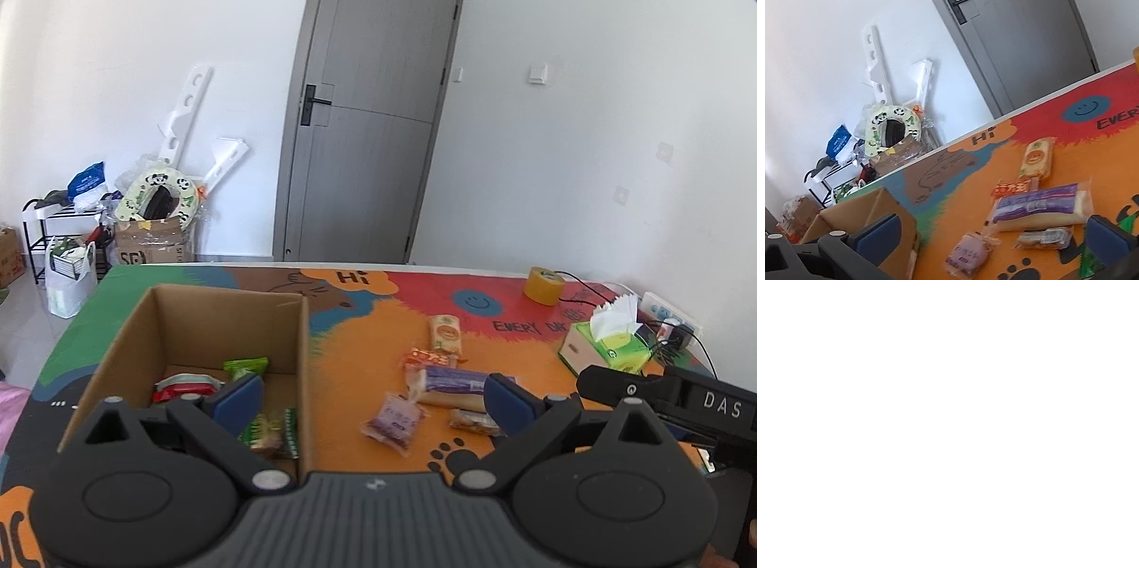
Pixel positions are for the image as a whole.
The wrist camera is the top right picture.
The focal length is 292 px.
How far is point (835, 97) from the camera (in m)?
1.907
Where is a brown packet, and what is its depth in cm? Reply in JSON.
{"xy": [1043, 237], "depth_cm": 28.9}
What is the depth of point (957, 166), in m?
0.542
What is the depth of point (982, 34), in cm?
181.4
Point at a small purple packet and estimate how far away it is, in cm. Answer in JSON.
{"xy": [970, 254], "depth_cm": 31.0}
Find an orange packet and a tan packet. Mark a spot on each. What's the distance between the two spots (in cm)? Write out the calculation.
Orange packet: pixel (1013, 189), depth ≈ 37.1 cm
Tan packet: pixel (1036, 159), depth ≈ 40.3 cm
Gap across the image ≈ 5.1 cm
Depth gap = 40.3 − 37.1 = 3.2 cm
Total distance = √(gap across the image² + depth gap²) = √(5.1² + 3.2²) = 6.0 cm
